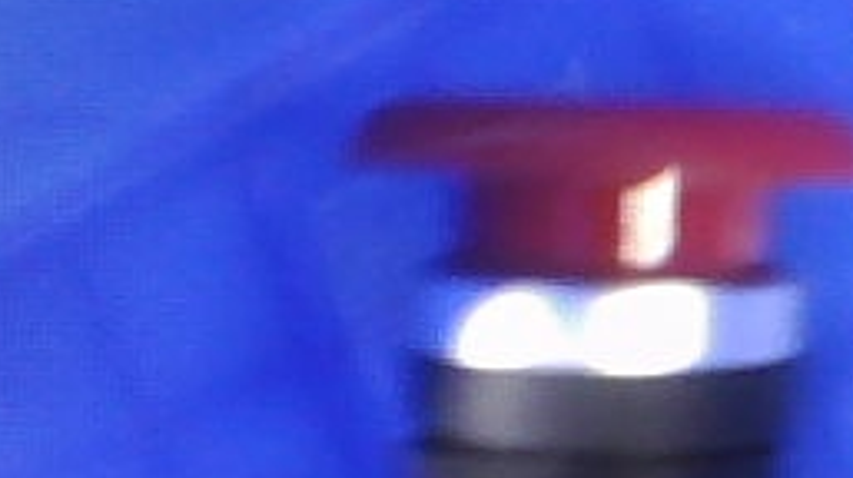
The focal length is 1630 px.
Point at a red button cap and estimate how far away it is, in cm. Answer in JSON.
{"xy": [602, 190], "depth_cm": 11.1}
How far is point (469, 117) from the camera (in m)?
0.112
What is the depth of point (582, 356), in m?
0.115
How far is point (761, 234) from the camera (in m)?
0.119
